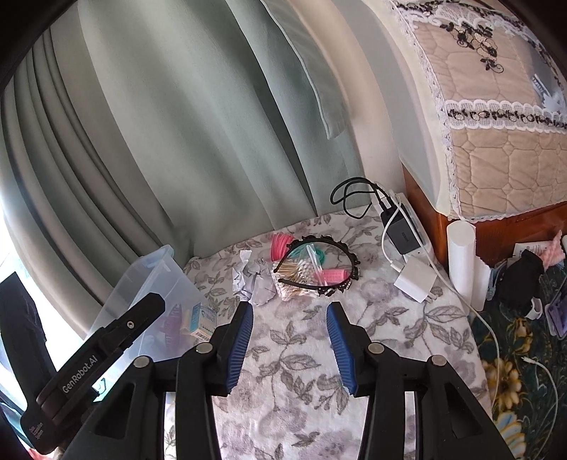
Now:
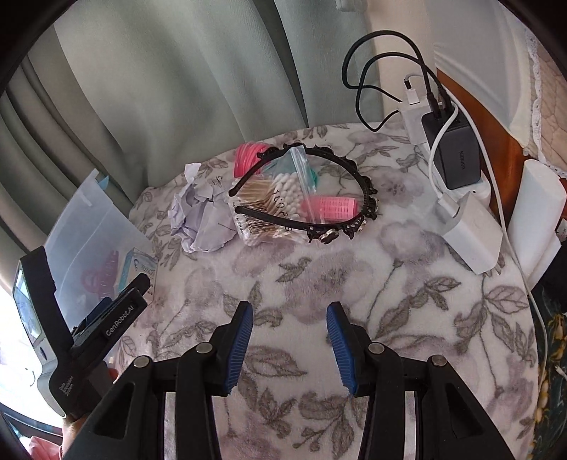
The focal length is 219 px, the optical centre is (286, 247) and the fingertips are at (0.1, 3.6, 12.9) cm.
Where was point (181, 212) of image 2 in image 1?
[242, 281]
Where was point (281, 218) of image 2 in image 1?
[303, 284]
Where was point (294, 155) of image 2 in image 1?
[308, 250]
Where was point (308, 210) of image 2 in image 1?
[318, 278]
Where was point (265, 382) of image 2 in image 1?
[297, 373]
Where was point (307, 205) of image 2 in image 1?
[317, 276]
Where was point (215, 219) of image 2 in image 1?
[263, 285]
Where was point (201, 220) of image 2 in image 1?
[254, 286]
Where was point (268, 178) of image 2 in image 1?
[294, 261]
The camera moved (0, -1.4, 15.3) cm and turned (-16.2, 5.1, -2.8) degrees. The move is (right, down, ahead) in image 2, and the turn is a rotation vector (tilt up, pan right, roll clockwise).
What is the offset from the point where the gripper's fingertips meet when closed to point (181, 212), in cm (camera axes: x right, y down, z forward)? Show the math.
Same point in image 1: (242, 281)
Lens distortion: too large to triangulate
Depth by eye ≈ 20.3 cm
Right of the camera ≈ -10.7 cm
Down from the camera ≈ -3.6 cm
From the fingertips = (right, down, depth) - fingertips = (-10.7, -3.6, 20.3) - (0.1, 3.6, 12.9) = (-10.8, -7.2, 7.4) cm
If I closed now, would that point be between the fingertips? no
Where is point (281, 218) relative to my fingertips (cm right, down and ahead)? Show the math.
Same point in image 1: (303, 284)
Lens distortion: small
With the camera's turn undone = (303, 284) rotated by (16.2, -5.1, 2.8) degrees = (283, 222)
Shift in y = 222 - 218 = 4 px, too small to triangulate
Depth by eye ≈ 17.4 cm
Right of the camera = (x - centre x) · depth / focal length = (281 - 286) · 17.4 / 219 = -0.4 cm
Down from the camera = (y - centre y) · depth / focal length = (218 - 247) · 17.4 / 219 = -2.3 cm
From the fingertips = (right, down, depth) - fingertips = (-0.4, -2.3, 17.4) - (0.1, 3.6, 12.9) = (-0.5, -5.9, 4.5) cm
If I closed now, would that point be between the fingertips? no
